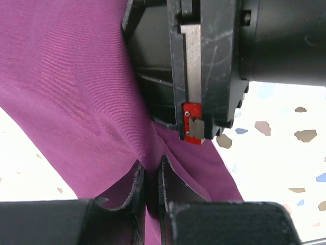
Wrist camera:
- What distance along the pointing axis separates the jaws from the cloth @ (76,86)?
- 3.2 cm
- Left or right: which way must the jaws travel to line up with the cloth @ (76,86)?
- left
